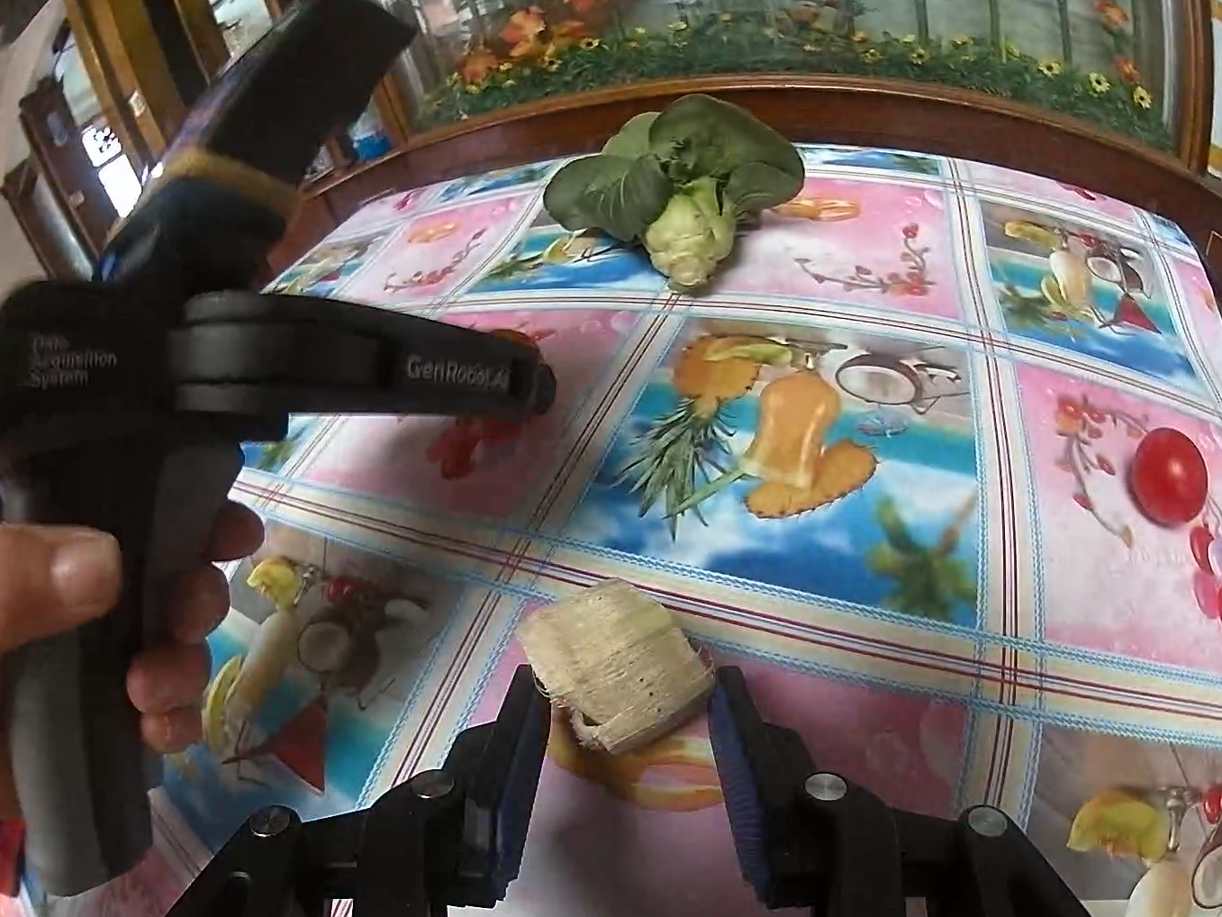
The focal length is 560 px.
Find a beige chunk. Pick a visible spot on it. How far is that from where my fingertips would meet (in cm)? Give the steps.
Where the fingertips would meet: pixel (626, 689), depth ≈ 12.9 cm
Beige chunk: pixel (609, 652), depth ≈ 10.1 cm
Ahead = object depth - fingertip depth = 10.1 - 12.9 = -2.8 cm
Right of the fingertips ≈ -0.3 cm
Down from the fingertips ≈ -1.5 cm
Total distance = √(ahead² + right² + down²) = √((-2.8)² + (-0.3)² + (-1.5)²) = 3.2 cm
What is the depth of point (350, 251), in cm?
41.0
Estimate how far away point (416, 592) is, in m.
0.166
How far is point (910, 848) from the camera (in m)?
0.063
